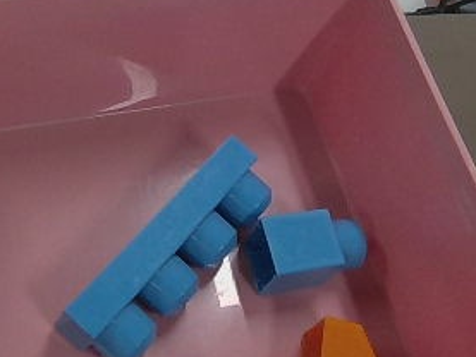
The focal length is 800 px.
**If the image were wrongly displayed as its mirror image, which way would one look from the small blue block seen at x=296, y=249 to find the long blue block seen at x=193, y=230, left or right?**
Right

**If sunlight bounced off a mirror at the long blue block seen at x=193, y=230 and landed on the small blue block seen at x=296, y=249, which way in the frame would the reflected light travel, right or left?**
Right

